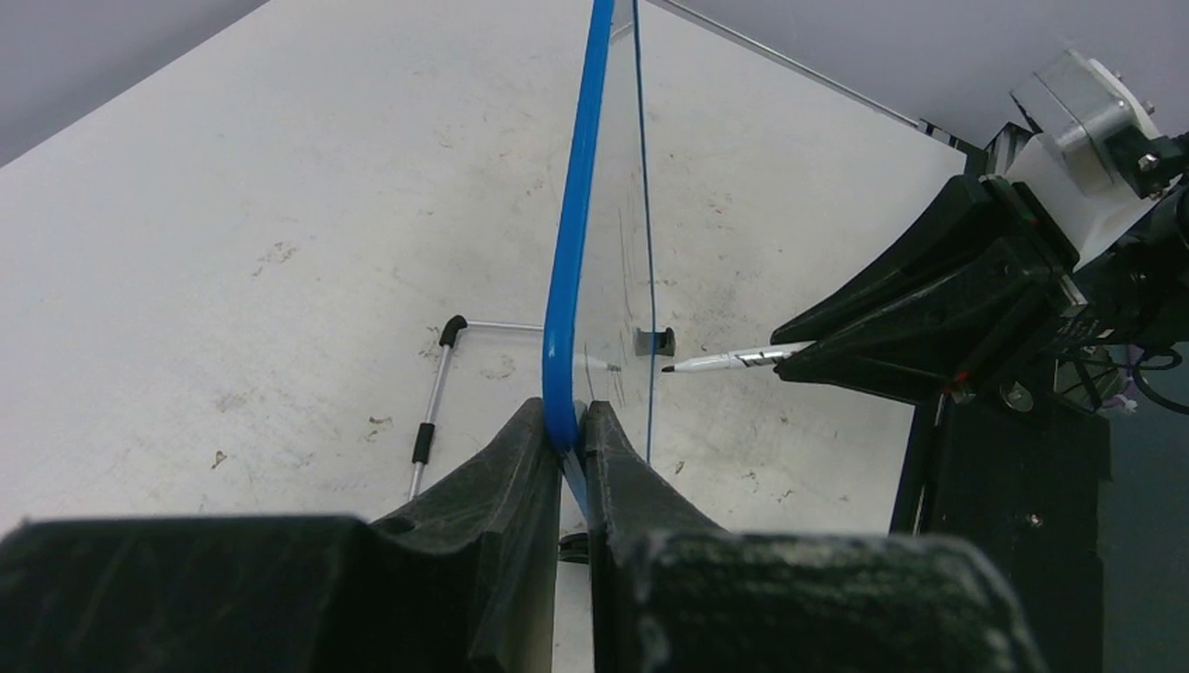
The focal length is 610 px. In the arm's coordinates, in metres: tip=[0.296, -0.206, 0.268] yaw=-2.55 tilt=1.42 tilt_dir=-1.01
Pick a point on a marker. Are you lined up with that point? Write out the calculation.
Marker: pixel (766, 356)
Spot straight below the gripper: (503, 582)
Gap right in the image ≈ 0.120 m
Gap up in the image ≈ 0.096 m
Image right, in the arm's axes = (cos(yaw), sin(yaw)) = (cos(-2.55), sin(-2.55)) = (-0.830, -0.558)
Image up, in the arm's axes = (-sin(yaw), cos(yaw)) = (0.558, -0.830)
Move = gap right × image right + gap up × image up = 0.120 × (-0.830, -0.558) + 0.096 × (0.558, -0.830) = (-0.046, -0.147) m
Target = tip + move = (0.296, -0.206) + (-0.046, -0.147) = (0.250, -0.353) m
Length of the move = √((-0.046)² + (-0.147)²) = 0.154 m
Lined up (within 0.02 m)? 0.154 ≥ 0.02, so no
